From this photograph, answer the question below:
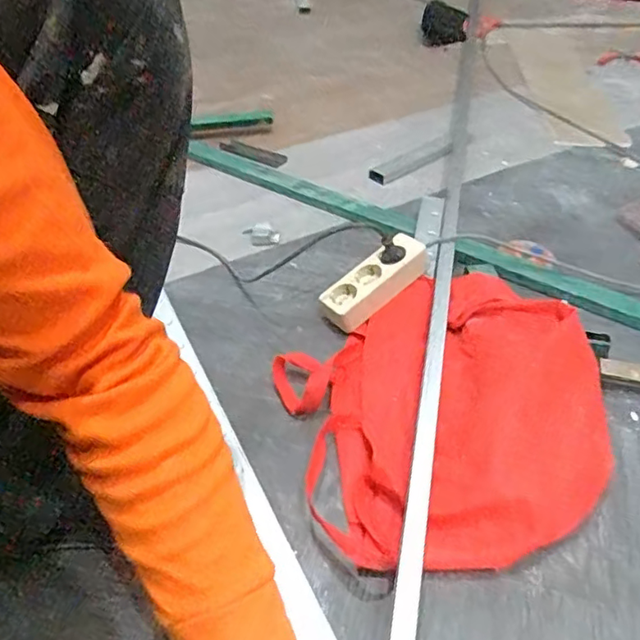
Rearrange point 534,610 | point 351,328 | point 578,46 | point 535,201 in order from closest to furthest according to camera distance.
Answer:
point 534,610 < point 351,328 < point 535,201 < point 578,46

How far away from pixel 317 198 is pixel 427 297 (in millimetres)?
318

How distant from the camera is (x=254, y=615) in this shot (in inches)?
11.57

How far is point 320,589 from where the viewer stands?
51.5 centimetres

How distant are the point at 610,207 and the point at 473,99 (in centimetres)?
56.5

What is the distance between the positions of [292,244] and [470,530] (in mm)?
546

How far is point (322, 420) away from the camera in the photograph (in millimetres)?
638

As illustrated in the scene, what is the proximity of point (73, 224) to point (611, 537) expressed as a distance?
553 millimetres

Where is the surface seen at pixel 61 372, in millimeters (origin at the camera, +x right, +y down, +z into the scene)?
(-137, 28, 299)

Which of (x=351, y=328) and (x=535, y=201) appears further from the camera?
(x=535, y=201)

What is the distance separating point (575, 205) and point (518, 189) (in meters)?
0.11

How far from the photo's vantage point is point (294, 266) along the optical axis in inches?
34.94

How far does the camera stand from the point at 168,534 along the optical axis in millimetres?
300

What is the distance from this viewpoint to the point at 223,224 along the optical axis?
981mm

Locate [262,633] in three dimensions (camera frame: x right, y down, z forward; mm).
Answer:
(-30, 161, 290)

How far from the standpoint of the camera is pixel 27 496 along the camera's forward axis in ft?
1.77

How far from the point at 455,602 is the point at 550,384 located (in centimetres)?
23.5

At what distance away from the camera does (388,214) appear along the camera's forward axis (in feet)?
3.17

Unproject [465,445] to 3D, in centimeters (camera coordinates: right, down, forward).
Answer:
(15.1, 13.0, 58.8)

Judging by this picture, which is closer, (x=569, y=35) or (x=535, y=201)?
(x=535, y=201)

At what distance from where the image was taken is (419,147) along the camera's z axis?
3.835 ft

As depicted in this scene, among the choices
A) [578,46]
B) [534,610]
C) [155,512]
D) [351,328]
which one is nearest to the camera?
[155,512]

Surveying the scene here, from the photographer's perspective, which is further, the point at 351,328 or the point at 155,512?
the point at 351,328
